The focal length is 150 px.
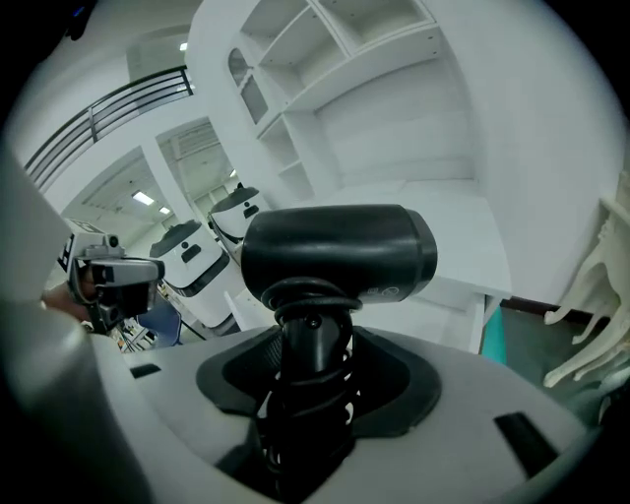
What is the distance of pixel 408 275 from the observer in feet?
0.262

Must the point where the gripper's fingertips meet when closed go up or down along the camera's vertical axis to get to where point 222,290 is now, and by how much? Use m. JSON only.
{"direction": "down", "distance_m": 0.267}

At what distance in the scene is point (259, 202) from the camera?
1.342 m

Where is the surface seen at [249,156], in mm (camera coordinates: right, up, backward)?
(-685, 987, -1298)

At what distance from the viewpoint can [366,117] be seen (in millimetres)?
528

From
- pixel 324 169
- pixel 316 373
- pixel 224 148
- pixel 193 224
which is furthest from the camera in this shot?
pixel 224 148

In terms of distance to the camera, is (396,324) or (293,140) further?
(293,140)

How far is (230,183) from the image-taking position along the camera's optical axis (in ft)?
12.769

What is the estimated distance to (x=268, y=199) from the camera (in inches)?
62.39

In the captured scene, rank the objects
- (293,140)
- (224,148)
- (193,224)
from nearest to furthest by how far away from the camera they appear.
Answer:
(293,140), (193,224), (224,148)

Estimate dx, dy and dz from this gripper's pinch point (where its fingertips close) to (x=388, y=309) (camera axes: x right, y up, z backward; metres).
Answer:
(0.176, -0.083, -0.207)

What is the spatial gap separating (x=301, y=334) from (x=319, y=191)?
2.506 ft

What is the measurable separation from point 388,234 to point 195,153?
3.592 m

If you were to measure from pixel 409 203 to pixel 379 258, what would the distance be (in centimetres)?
45.2

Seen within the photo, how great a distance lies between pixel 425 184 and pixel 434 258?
621 mm

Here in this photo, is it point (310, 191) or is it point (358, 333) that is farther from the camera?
point (310, 191)

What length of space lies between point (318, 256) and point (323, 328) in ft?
0.142

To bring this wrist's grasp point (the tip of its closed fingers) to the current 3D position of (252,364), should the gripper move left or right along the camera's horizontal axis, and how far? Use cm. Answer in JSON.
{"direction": "left", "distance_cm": 2.7}

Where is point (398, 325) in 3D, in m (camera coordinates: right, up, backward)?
(0.176, -0.158, -0.275)

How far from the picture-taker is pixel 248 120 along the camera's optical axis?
25.99 inches

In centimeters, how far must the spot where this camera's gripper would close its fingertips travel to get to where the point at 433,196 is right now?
54.1

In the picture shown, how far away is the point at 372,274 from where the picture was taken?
8.3 centimetres

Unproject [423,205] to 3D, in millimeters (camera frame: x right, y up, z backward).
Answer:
(320, 138, -373)

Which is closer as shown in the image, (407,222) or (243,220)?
(407,222)

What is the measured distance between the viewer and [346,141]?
0.673 m

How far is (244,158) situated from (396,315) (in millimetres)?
1882

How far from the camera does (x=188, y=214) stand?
1.380 m
